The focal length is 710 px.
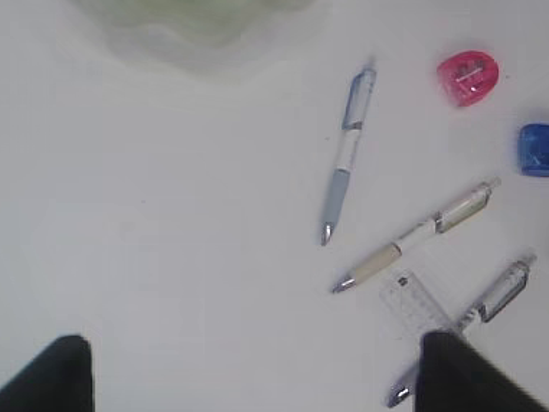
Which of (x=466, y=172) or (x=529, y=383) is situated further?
(x=466, y=172)

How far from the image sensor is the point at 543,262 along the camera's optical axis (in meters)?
0.512

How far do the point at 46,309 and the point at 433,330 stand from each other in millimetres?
260

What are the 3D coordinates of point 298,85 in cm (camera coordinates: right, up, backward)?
(1.8, 9.0, -52.8)

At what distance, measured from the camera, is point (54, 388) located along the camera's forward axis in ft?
0.319

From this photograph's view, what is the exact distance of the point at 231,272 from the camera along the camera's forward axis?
485mm

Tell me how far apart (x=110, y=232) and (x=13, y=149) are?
0.092 metres

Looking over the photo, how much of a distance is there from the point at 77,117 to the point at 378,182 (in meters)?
0.221

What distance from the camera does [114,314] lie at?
46.9 cm

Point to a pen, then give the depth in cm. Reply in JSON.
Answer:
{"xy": [470, 324], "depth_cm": 48.6}

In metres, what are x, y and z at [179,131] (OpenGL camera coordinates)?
(-0.069, 0.054, -0.508)

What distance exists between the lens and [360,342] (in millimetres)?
482

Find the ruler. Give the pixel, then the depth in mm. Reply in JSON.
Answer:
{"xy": [414, 304], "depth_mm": 492}

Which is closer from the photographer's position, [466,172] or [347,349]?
[347,349]

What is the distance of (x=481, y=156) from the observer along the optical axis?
528 millimetres

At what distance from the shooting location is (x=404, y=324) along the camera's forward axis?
48.8 centimetres

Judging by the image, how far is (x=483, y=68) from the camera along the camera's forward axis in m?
0.529

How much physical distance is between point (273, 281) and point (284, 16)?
0.205m

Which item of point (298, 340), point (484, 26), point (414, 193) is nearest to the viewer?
point (298, 340)
